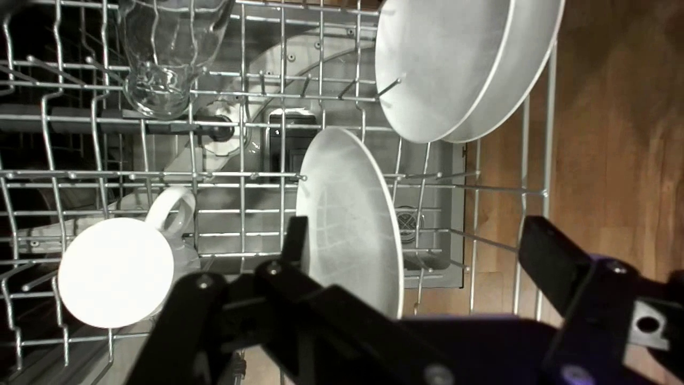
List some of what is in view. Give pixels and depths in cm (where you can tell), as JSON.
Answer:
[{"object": "clear glass", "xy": [171, 53]}, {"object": "white mug", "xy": [115, 272], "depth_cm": 29.7}]

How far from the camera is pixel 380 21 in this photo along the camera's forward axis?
421mm

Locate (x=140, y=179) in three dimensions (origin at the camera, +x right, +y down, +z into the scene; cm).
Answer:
(-21.0, -1.5, 40.5)

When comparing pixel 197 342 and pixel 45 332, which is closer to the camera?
pixel 197 342

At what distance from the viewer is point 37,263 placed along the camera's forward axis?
14.76 inches

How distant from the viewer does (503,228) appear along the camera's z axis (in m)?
1.11

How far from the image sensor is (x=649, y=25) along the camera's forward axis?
116.4cm

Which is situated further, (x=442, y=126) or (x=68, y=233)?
(x=68, y=233)

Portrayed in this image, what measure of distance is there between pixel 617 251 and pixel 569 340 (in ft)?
4.40

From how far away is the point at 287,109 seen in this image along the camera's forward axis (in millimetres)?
421

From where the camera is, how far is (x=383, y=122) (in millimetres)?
436

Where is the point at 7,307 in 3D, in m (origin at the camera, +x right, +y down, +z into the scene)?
(-0.310, 0.105, 0.362)

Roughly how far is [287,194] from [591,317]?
0.35m

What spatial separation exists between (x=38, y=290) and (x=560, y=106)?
122.8 cm

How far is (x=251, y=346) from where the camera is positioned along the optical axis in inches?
4.57

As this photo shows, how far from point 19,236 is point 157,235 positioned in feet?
0.61

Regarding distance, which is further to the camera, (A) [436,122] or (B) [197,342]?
(A) [436,122]

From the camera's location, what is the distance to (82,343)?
0.40 meters
